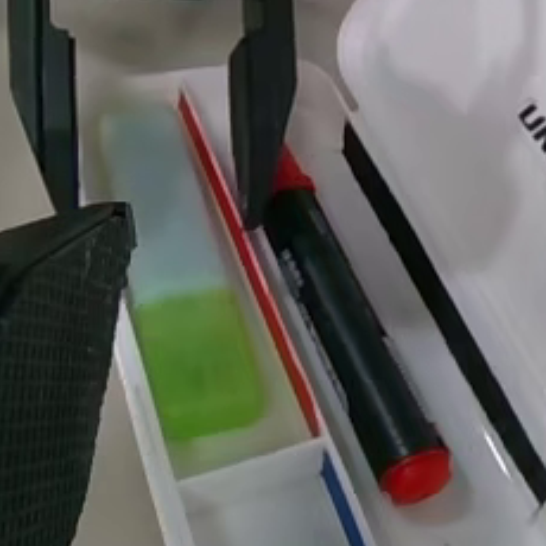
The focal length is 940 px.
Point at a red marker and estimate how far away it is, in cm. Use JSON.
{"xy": [352, 354], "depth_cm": 24.2}
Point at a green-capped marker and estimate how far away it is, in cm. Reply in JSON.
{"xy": [172, 302], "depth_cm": 24.6}
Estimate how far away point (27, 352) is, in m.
0.07
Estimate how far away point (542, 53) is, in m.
0.26
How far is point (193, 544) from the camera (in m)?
0.21
